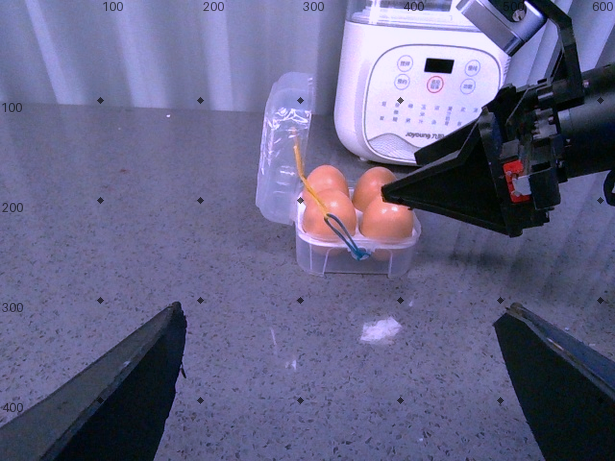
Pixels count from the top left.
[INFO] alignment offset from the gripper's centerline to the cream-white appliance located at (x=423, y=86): Right: 122 mm, up: 1 mm
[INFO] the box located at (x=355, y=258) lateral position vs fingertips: Right: 29 mm
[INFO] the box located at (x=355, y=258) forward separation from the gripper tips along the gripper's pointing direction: 173 mm
